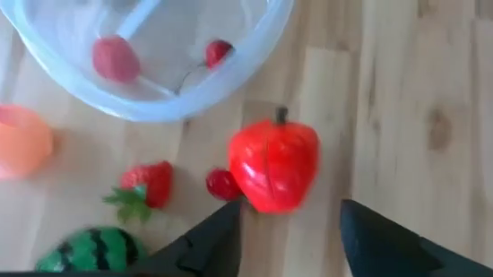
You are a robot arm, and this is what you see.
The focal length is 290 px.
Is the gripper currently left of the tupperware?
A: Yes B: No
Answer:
B
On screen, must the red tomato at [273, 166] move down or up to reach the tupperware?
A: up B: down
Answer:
A
